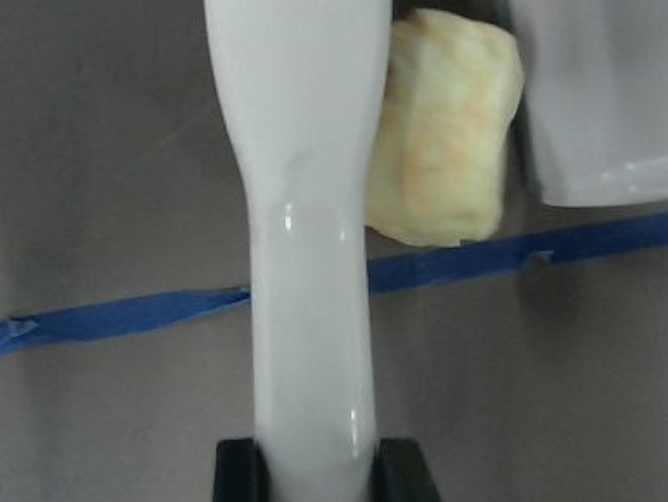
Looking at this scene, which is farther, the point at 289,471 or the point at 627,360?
the point at 627,360

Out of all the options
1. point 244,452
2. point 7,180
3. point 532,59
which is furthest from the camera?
point 532,59

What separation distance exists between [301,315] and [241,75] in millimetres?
49

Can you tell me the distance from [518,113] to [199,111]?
9.4 cm

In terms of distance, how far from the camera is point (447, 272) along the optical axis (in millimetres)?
239

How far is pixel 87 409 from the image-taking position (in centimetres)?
22.1

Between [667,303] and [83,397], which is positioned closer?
[83,397]

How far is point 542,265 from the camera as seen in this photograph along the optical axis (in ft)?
0.801

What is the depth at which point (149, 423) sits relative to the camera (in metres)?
0.225

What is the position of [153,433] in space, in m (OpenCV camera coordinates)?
(-0.051, 0.051, 0.225)

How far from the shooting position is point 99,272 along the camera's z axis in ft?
0.726

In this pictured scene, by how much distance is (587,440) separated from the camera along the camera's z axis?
247mm

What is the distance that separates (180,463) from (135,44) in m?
0.119

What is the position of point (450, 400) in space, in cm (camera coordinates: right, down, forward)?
(3.3, 4.3, 24.0)

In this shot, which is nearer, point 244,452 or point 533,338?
point 244,452

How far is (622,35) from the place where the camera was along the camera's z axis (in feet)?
0.763

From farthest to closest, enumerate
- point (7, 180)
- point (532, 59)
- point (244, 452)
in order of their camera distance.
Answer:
1. point (532, 59)
2. point (7, 180)
3. point (244, 452)

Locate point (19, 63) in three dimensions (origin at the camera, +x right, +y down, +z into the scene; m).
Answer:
(-0.088, -0.053, 0.216)

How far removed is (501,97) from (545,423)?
0.101m

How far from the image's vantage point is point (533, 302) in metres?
0.244

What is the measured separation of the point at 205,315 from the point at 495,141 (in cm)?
9.3

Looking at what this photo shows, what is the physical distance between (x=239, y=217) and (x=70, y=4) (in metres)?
0.077

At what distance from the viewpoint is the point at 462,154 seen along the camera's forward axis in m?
0.194
